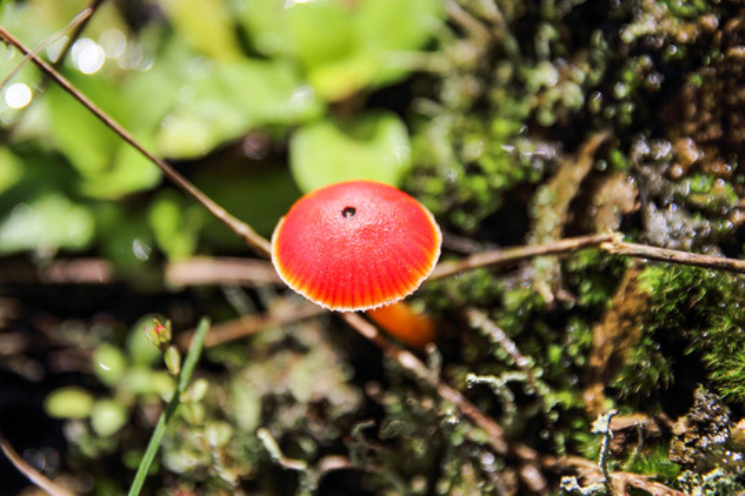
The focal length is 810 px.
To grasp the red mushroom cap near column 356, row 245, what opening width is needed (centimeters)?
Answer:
2.2 centimeters
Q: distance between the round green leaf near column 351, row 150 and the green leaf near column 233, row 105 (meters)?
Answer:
0.025 meters
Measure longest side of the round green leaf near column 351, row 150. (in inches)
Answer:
0.9 inches
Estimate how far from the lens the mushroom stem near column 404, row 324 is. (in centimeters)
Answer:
13.4 centimeters
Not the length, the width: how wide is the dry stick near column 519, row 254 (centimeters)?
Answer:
0.2 centimeters
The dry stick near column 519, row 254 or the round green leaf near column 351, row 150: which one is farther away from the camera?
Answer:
The round green leaf
